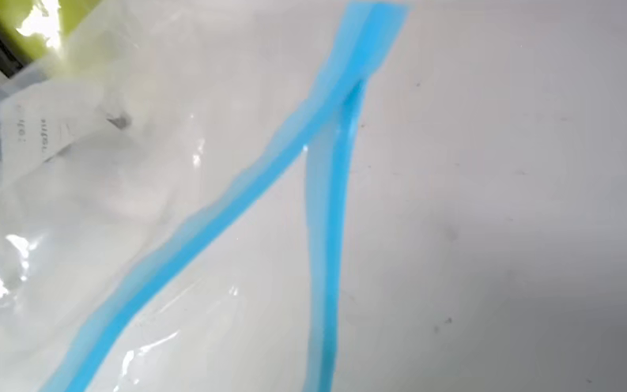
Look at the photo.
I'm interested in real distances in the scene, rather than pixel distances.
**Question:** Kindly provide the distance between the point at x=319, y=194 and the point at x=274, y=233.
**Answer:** 2.1 centimeters.

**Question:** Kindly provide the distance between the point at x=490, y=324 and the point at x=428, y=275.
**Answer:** 2.1 centimeters.

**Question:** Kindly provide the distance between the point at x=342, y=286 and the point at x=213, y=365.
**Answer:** 5.3 centimeters.

